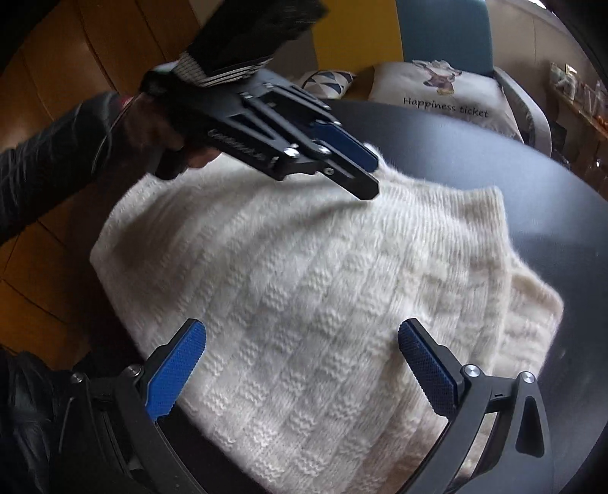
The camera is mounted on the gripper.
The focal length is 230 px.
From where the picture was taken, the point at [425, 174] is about 208 millimeters away.
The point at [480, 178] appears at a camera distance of 184 millimeters.
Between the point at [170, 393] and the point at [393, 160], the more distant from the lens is the point at [393, 160].
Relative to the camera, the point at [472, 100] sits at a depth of 433 millimeters.
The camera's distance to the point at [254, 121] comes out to 114 millimeters.
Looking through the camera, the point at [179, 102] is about 100 millimeters away.
